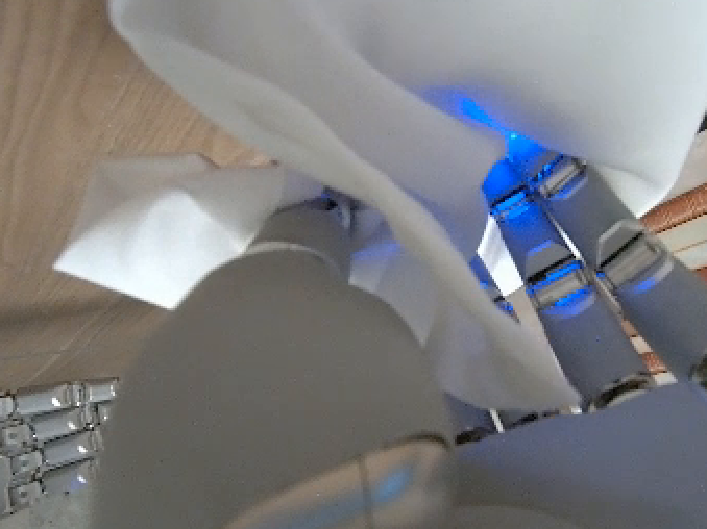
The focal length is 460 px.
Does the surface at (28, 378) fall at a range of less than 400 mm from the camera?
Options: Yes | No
No
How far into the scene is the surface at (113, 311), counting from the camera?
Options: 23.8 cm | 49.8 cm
49.8 cm
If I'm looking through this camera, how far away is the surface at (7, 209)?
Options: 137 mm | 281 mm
281 mm
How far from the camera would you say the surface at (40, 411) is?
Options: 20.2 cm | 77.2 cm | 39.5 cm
39.5 cm
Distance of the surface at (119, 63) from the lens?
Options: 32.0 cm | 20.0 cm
20.0 cm
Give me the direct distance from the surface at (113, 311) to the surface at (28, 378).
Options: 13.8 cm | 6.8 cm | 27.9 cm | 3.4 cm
27.9 cm
